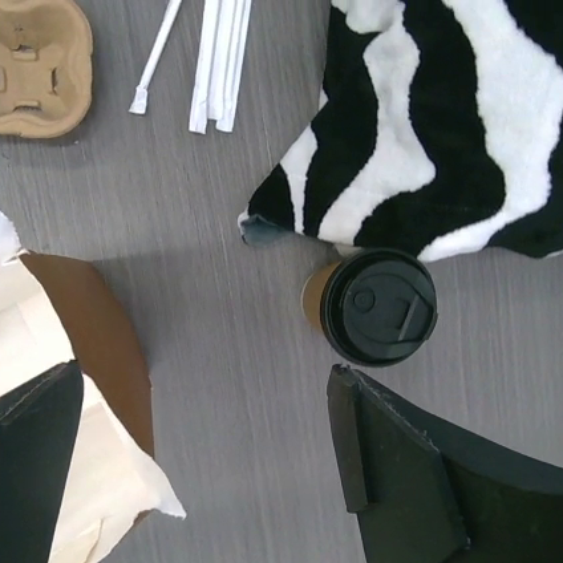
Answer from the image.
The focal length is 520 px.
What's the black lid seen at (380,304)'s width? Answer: 8.2cm
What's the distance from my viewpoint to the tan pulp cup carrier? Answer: 40.3cm
